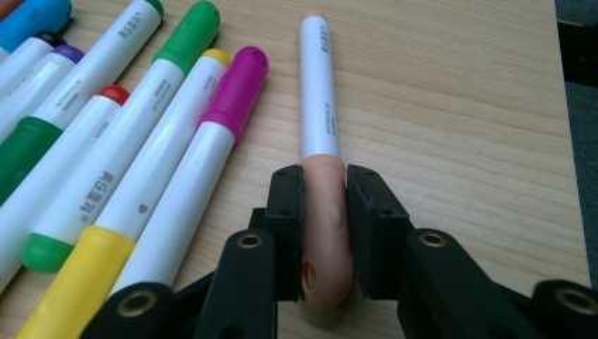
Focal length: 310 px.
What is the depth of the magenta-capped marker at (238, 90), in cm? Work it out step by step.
Actual span ≈ 1.6 cm
Edge pixels: (220, 81), (255, 99)
Span in pixels = sqrt((255 - 220)^2 + (99 - 81)^2) = 39 px
Depth = focal length * actual span / span in pixels = 310 * 1.6 / 39 = 12.7 cm
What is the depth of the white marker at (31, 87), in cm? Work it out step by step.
Actual span ≈ 1.0 cm
Edge pixels: (25, 81), (43, 99)
Span in pixels = sqrt((43 - 25)^2 + (99 - 81)^2) = 25 px
Depth = focal length * actual span / span in pixels = 310 * 1.0 / 25 = 12.4 cm
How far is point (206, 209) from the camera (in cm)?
11.4
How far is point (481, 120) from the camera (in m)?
0.136
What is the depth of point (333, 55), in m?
0.156
